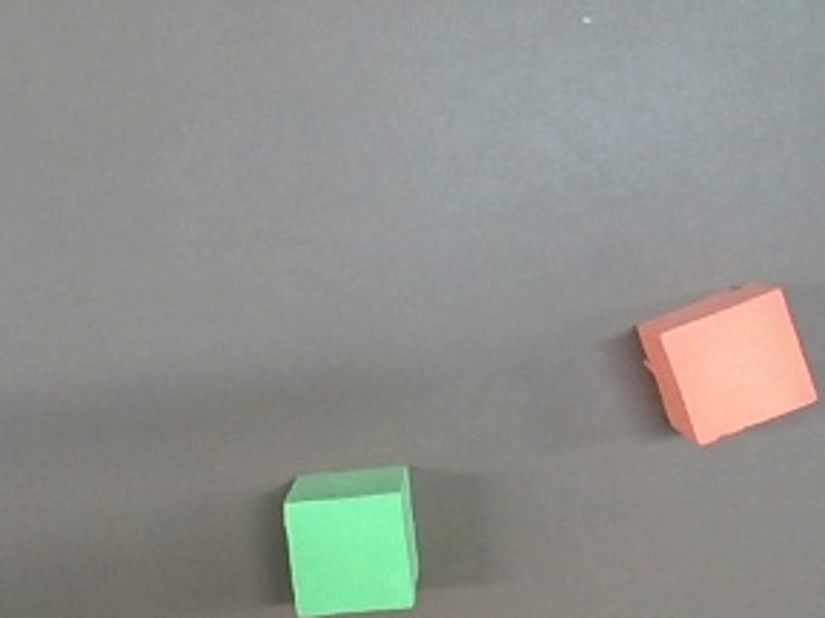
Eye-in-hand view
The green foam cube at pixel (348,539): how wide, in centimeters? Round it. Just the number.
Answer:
6
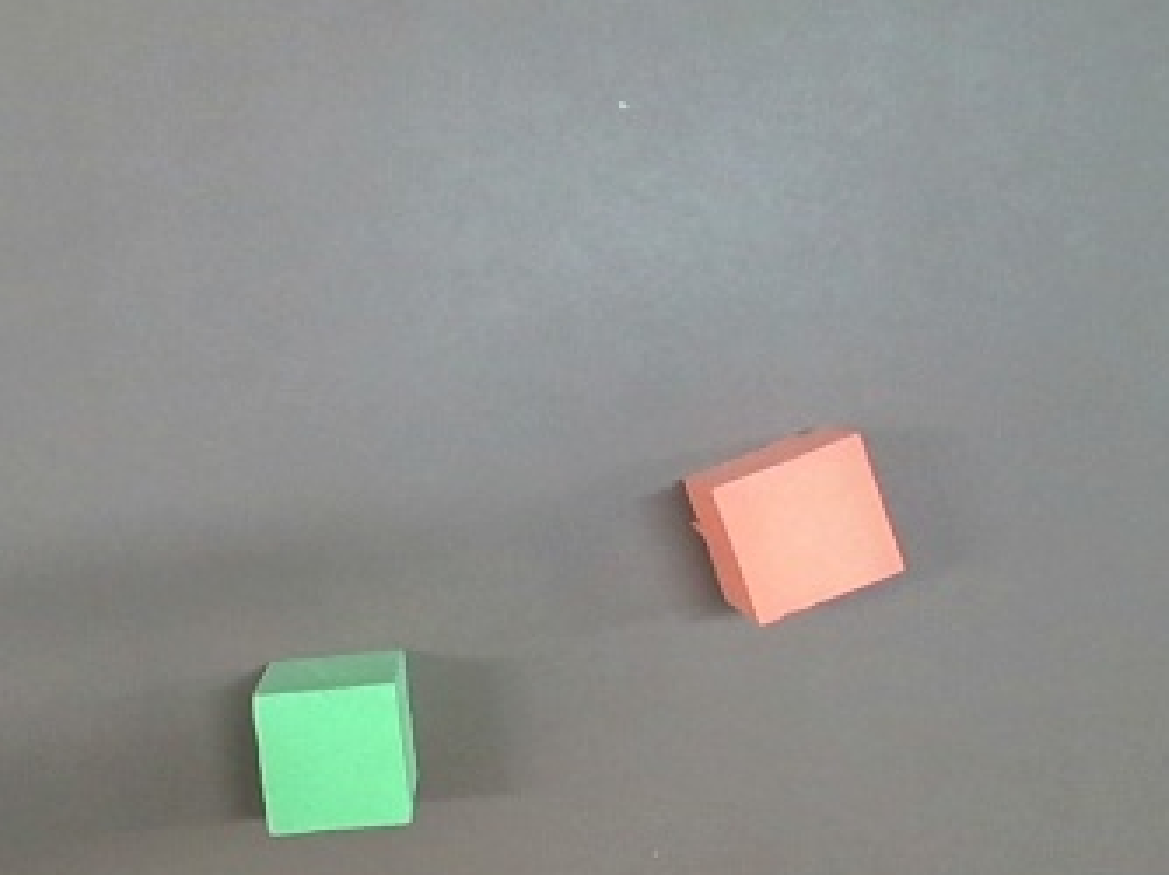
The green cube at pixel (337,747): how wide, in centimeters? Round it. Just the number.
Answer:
6
